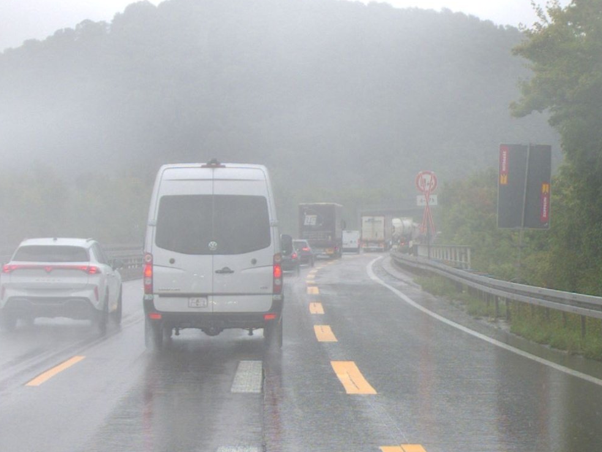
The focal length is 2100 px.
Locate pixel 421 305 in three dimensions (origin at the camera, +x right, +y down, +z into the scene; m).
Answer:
(3.96, 2.60, 68.87)

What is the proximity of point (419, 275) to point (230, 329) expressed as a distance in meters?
40.7

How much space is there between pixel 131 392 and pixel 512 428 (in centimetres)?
4128

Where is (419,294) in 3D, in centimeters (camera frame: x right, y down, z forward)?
(390, 224, 6908)

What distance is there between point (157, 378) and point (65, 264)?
20.9 feet

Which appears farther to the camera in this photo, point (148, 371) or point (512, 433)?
point (512, 433)

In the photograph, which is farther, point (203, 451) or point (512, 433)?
point (512, 433)

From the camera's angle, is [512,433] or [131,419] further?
[512,433]

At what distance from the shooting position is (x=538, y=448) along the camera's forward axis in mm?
68352

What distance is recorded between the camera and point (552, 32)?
56201mm

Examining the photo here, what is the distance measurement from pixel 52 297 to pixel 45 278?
1.16 ft

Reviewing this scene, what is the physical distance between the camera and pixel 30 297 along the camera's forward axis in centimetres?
3448

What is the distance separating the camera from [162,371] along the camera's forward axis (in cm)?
2855

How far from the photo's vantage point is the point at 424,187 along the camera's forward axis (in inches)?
2716

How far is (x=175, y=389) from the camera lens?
2858 cm

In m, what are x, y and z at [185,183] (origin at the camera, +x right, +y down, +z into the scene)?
(-1.58, -0.58, 28.69)

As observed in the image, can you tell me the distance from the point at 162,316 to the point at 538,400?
41.4 metres

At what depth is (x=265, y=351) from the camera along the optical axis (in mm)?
28360

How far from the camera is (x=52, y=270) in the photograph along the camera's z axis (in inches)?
1356

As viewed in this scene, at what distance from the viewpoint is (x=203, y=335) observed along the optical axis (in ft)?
93.8

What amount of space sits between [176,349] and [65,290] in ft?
20.7
